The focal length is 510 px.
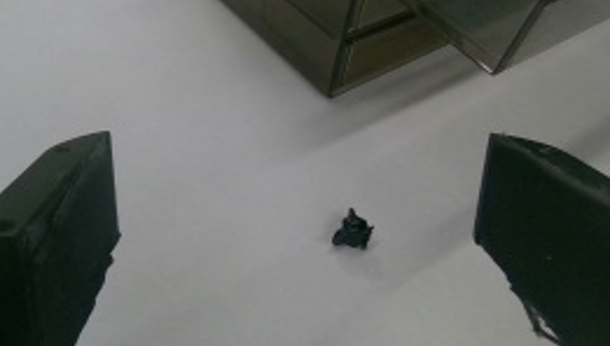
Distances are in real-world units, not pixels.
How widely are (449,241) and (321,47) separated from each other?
0.342ft

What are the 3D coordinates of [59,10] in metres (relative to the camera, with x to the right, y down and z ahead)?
(-0.141, -0.093, 0.274)

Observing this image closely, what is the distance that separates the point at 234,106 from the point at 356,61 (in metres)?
0.062

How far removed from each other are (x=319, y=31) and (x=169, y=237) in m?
0.117

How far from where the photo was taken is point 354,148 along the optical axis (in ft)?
0.782

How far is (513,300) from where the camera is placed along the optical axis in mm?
200

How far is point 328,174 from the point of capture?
226 millimetres

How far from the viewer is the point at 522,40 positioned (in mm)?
165

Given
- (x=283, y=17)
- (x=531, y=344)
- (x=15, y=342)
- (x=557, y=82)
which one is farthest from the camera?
(x=557, y=82)

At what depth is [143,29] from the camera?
273 millimetres

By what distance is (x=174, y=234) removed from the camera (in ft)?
0.639

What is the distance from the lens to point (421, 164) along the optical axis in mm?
238

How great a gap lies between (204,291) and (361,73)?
0.137 meters

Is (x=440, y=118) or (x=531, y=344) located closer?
(x=531, y=344)

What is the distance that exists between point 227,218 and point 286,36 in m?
0.107

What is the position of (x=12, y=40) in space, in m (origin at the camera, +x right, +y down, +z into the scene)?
(-0.156, -0.071, 0.252)

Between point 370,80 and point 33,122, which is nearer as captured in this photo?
point 33,122

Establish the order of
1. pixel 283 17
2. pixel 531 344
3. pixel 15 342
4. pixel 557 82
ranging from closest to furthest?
pixel 15 342
pixel 531 344
pixel 283 17
pixel 557 82

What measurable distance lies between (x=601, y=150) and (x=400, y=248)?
12.6cm

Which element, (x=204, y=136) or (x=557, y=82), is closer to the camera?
(x=204, y=136)

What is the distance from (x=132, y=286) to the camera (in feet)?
0.587

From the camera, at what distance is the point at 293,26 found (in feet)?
0.824

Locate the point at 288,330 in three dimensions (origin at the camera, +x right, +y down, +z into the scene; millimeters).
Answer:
(-6, 55, 179)
